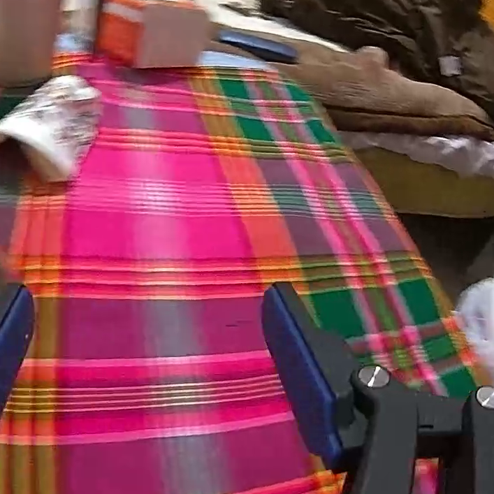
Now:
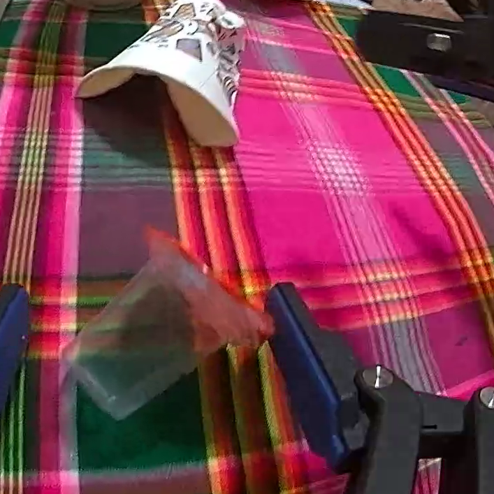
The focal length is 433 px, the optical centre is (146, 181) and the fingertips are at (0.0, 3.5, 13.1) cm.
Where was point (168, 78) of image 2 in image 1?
[21, 138]
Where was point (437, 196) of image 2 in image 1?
[248, 217]
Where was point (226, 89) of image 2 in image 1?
[70, 143]
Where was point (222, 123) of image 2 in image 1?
[55, 166]
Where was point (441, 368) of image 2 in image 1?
[210, 339]
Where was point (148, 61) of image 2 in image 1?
[11, 127]
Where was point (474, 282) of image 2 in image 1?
[268, 282]
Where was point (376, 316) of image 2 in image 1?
[148, 294]
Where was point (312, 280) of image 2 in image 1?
[103, 266]
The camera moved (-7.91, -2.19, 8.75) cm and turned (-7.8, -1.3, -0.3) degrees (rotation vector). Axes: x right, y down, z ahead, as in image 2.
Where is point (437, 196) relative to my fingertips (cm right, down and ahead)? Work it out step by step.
Match in image 1: (248, 217)
Lens distortion: too large to triangulate
Depth ≈ 19.1 cm
Right of the camera ≈ 15.4 cm
Down from the camera ≈ 0.8 cm
From the fingertips = (right, down, depth) - fingertips = (15.4, 0.8, 19.1) - (0.0, 3.5, 13.1) = (15.4, -2.7, 6.0) cm
Between the fingers? no
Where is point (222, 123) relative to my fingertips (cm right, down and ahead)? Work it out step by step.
Match in image 1: (55, 166)
Lens distortion: small
With the camera's turn undone = (55, 166) rotated by (7.8, 1.3, 0.3) degrees = (64, 106)
Shift in x = 64 - 222 = -158 px
Pixels from centre = 64 - 146 = -82 px
Depth = (focal length * move right - pixels from centre * move ahead) / shift = (433 * (-7.91) - (-82) * 8.75) / (-158) = (-3425.03 - (-717.5)) / (-158) = -2707.53 / (-158) = 17.1 cm
Right of the camera = (x - centre x) * depth / focal length = (222 - 146) * 17.1 / 433 = 3.0 cm
Down from the camera = (y - centre y) * depth / focal length = (123 - 181) * 17.1 / 433 = -2.3 cm
From the fingertips = (right, down, depth) - fingertips = (3.0, -2.3, 17.1) - (0.0, 3.5, 13.1) = (3.0, -5.8, 4.0) cm
Between the fingers? no
